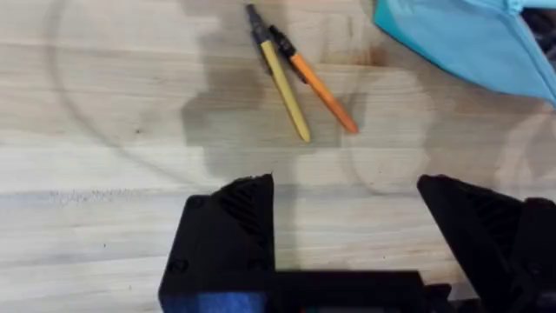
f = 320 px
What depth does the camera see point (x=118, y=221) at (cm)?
34.0 cm.
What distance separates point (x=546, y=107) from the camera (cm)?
40.0 cm.
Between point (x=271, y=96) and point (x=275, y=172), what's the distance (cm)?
8.6 cm.
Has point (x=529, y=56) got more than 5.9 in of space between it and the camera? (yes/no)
Yes.
